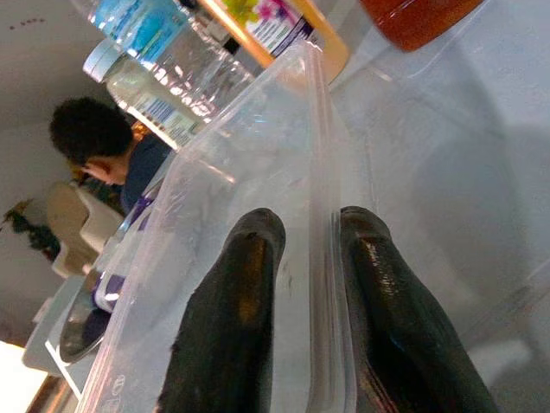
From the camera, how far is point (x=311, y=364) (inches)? 3.2
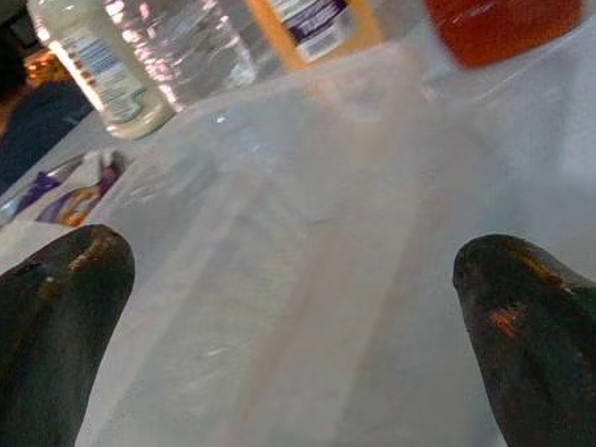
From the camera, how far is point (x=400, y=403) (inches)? 5.0
